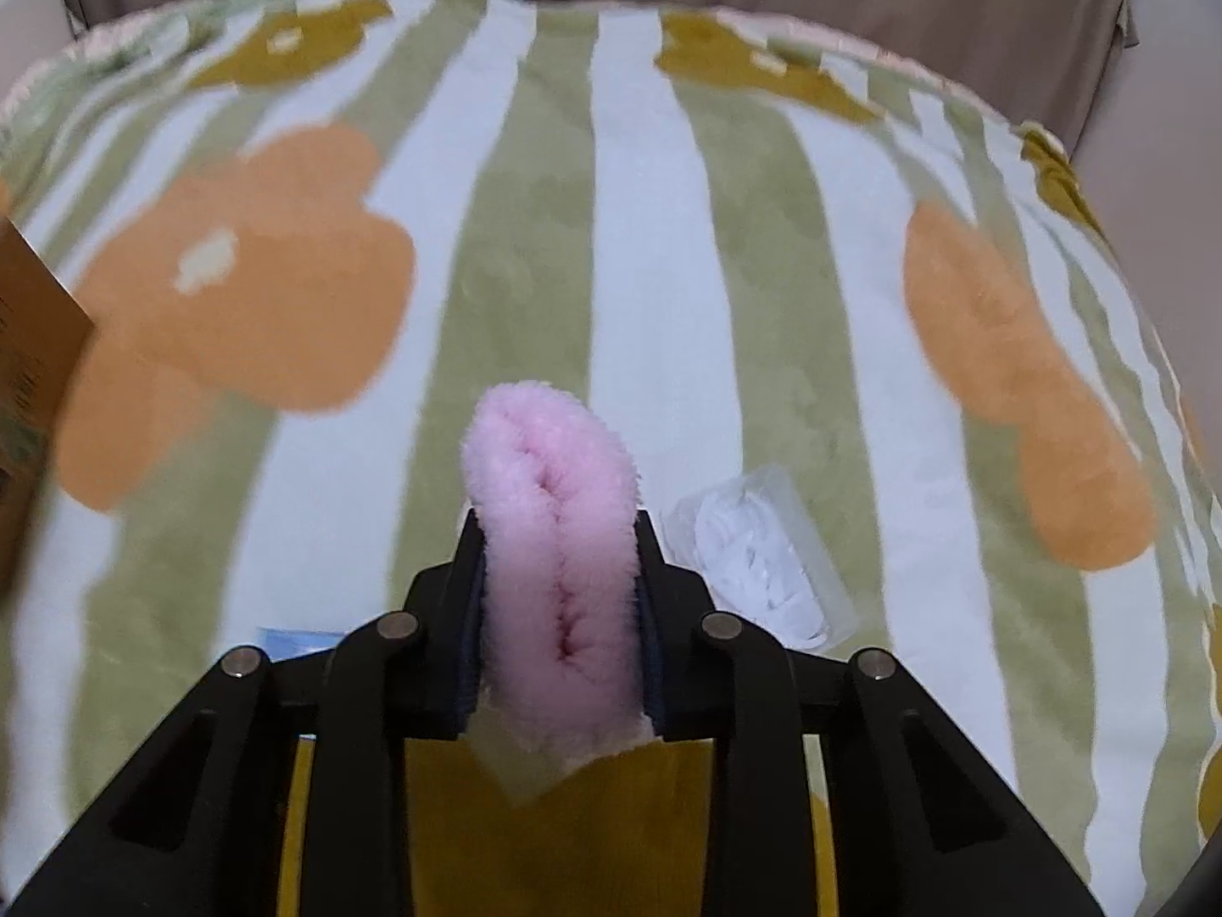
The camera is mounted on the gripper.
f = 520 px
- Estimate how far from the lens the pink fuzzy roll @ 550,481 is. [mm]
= 105
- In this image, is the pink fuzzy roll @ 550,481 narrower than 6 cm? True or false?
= true
